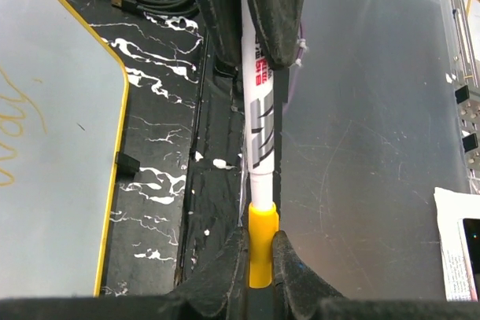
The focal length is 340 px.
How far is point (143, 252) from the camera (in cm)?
36.9
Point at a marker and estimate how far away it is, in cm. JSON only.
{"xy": [258, 79], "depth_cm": 11.3}
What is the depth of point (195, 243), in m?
0.397
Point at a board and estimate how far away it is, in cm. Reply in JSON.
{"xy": [34, 78], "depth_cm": 26.7}
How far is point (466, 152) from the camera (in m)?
0.649
